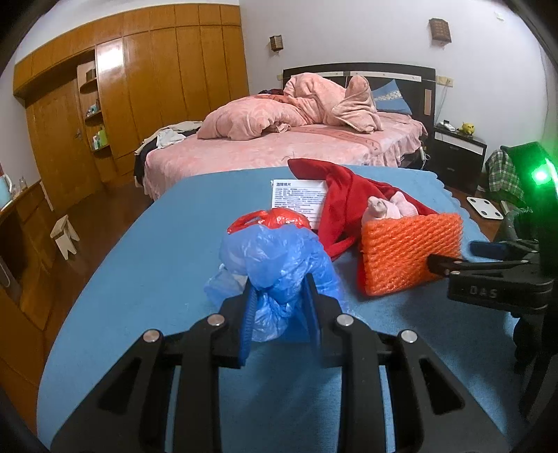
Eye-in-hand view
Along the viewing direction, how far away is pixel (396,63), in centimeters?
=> 138.9 centimeters
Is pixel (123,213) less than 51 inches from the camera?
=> no
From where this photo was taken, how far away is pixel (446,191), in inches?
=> 12.9 inches
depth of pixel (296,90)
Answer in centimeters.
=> 117.0 centimeters
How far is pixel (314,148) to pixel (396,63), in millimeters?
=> 1797 millimeters
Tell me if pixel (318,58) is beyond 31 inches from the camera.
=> yes
